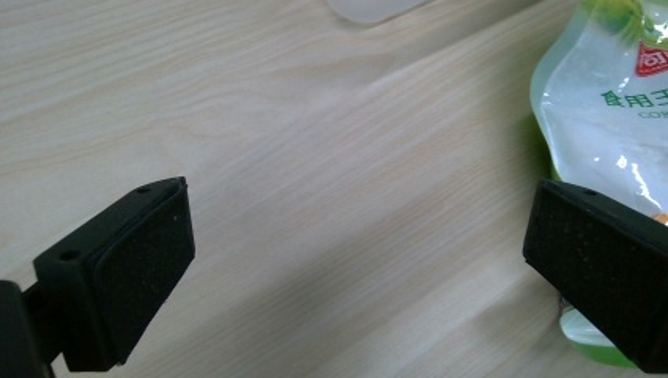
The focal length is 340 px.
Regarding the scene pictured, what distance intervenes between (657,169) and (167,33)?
0.786 feet

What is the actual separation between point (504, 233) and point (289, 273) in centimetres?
10.6

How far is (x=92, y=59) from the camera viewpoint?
17.1 centimetres

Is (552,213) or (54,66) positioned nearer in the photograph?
(552,213)

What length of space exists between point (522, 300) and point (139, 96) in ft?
0.681

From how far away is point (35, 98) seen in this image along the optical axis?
16.2cm

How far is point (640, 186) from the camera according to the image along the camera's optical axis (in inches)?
5.50

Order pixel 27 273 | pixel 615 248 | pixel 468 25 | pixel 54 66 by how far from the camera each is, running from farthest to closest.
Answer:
pixel 468 25 > pixel 54 66 > pixel 27 273 > pixel 615 248

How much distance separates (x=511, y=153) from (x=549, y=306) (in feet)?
0.253

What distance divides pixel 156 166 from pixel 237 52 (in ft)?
0.241

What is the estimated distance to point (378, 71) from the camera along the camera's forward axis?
0.617 ft

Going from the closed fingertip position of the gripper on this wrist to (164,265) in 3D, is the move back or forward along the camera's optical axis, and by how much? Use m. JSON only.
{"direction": "back", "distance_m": 0.032}

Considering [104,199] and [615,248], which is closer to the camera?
[615,248]

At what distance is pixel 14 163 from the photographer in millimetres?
151

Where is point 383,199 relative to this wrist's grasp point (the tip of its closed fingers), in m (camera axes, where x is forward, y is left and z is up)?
(0.054, -0.014, -0.003)

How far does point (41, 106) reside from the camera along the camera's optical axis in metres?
0.161

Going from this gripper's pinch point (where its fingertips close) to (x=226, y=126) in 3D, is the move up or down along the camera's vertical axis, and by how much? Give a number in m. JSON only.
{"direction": "up", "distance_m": 0.033}

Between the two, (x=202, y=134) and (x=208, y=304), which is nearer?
(x=208, y=304)

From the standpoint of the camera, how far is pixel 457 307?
0.502 feet

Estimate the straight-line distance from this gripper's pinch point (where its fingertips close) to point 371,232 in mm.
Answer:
52

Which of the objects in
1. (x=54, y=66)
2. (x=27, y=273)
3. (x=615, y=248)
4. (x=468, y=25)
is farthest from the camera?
(x=468, y=25)

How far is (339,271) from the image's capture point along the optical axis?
0.152 meters

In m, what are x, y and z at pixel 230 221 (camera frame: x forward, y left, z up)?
(0.154, 0.046, -0.014)

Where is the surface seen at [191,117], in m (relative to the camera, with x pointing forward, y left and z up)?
(0.168, 0.070, 0.035)

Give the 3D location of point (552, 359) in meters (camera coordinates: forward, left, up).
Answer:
(0.150, -0.097, -0.076)

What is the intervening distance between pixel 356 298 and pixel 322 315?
0.66 inches

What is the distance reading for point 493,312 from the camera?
6.07 inches
